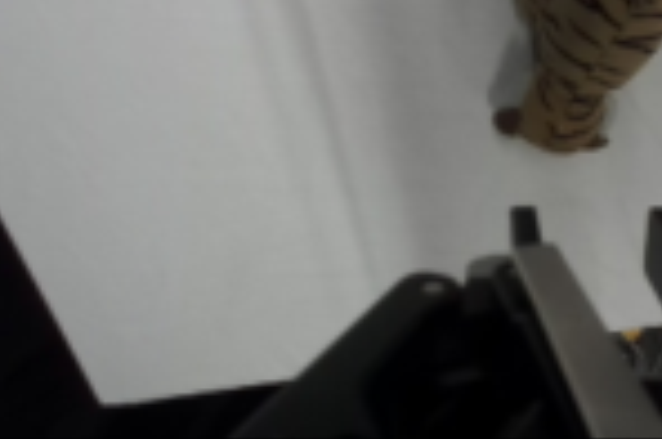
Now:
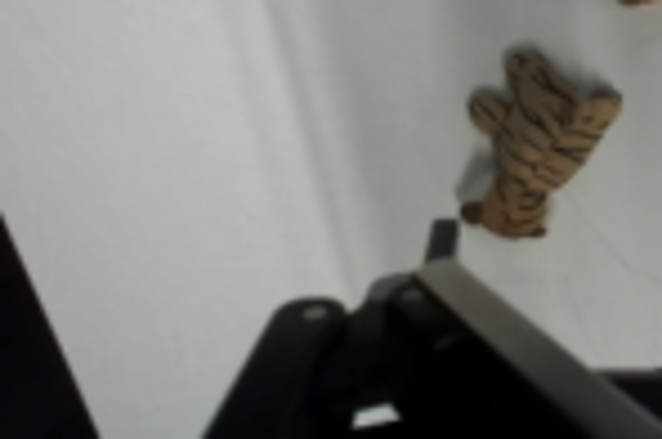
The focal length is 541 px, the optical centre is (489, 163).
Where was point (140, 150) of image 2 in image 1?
[96, 34]
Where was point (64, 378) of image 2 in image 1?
[42, 302]
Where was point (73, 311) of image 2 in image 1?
[42, 228]
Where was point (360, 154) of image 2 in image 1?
[366, 43]
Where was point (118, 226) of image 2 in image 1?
[80, 129]
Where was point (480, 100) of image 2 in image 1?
out of view
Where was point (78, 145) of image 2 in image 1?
[20, 27]
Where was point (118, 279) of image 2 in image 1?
[88, 193]
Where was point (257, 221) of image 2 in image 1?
[243, 127]
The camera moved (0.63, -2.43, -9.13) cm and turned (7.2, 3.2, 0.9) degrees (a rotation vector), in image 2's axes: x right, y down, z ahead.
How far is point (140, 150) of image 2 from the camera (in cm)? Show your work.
Same point in image 1: (96, 34)
Lens distortion: small
With the camera's turn undone = (96, 34) rotated by (-7.2, -3.2, -0.9) degrees = (56, 107)
Parallax in x = 56 − 140 = -84 px
Pixels from centre = 56 − 489 = -433 px
Depth = (focal length × move right − pixels from centre × move ahead) / parallax = (541 × 0.63 − (-433) × (-9.13)) / (-84) = (340.83 − 3953.29) / (-84) = -3612.46 / (-84) = 43.0 cm
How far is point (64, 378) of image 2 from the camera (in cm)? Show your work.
Same point in image 1: (42, 302)
Lens distortion: small
With the camera's turn undone = (42, 302) rotated by (-7.2, -3.2, -0.9) degrees = (-30, 395)
Parallax in x = -30 − 64 = -94 px
Pixels from centre = -30 − 489 = -519 px
Depth = (focal length × move right − pixels from centre × move ahead) / parallax = (541 × 0.63 − (-519) × (-9.13)) / (-94) = (340.83 − 4738.47) / (-94) = -4397.64 / (-94) = 46.8 cm
